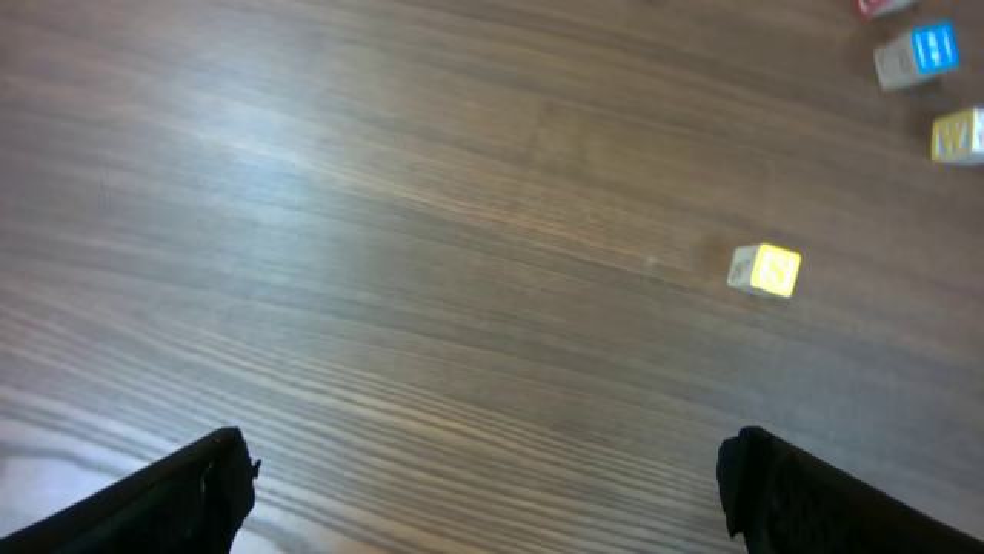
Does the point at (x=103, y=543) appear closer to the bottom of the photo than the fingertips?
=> Yes.
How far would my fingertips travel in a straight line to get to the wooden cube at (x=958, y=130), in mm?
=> Estimated at 442 mm.
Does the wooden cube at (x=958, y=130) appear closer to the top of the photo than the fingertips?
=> Yes.
